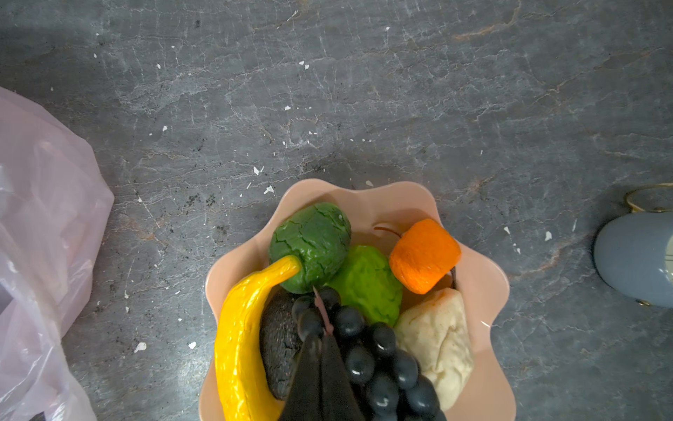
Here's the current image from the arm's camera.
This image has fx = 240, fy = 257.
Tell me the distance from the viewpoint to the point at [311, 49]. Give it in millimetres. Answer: The camera is 277 mm from the point at [311, 49].
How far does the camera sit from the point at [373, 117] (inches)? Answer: Roughly 10.7 in.
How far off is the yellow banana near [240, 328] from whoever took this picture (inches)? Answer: Estimated at 6.8 in.
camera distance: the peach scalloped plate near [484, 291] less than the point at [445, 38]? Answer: yes
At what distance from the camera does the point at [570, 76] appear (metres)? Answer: Approximately 0.284 m.
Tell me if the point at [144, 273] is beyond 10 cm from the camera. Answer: yes
